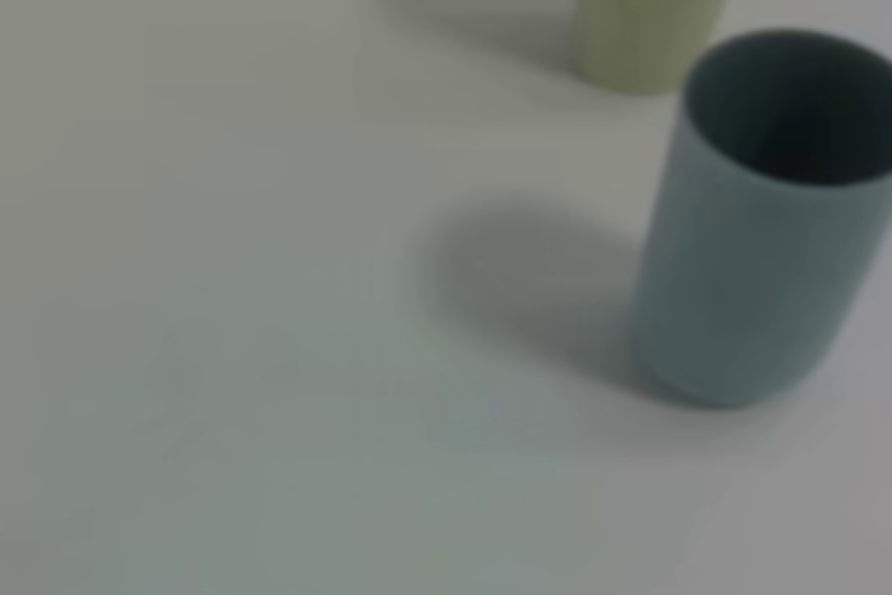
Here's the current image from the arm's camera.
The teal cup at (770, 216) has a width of 6.7 cm.
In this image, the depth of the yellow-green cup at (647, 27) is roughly 51.9 cm.
